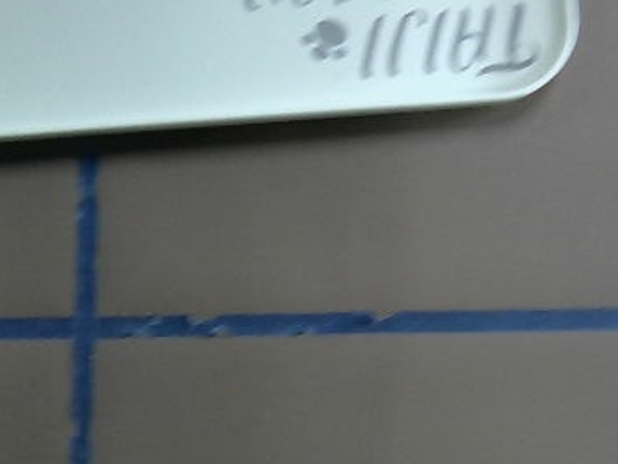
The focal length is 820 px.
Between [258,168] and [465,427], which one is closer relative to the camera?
[465,427]

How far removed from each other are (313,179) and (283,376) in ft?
0.294

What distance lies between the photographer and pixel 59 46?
1.289 feet

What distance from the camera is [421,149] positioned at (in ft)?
1.213

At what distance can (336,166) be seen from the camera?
0.372 m

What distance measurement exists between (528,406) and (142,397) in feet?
0.558

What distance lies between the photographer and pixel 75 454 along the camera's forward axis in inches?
14.17

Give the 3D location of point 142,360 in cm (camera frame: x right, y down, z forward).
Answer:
(-7.4, 5.7, 36.5)

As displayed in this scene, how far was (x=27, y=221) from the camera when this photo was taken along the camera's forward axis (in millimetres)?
381

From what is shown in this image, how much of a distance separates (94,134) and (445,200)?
0.162 metres

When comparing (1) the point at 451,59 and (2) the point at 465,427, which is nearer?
(2) the point at 465,427

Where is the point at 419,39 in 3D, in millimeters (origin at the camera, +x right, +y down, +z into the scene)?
(50, -87, 377)

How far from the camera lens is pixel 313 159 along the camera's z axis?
37.4 centimetres

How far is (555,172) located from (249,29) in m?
0.153

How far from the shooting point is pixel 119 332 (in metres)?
0.368

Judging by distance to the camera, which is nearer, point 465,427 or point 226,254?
point 465,427

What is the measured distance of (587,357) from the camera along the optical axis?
13.63 inches

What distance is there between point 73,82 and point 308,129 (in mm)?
109

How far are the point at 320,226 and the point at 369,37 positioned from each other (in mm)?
89

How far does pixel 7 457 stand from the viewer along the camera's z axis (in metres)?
0.363

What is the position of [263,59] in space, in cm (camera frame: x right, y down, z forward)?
(-2.0, -7.8, 38.3)
